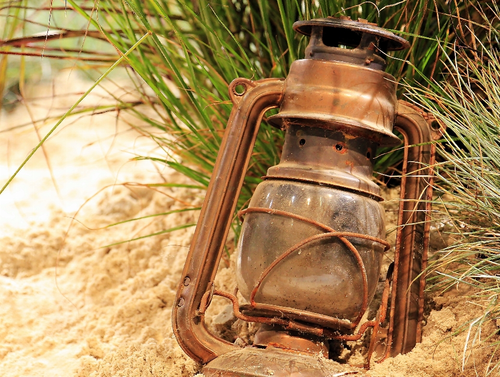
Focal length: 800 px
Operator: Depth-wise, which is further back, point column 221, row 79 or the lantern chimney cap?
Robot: Point column 221, row 79
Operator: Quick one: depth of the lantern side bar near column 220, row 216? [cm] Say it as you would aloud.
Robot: Forty-eight centimetres
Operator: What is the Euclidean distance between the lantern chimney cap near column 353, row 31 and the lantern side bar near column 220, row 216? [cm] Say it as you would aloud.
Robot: Fourteen centimetres
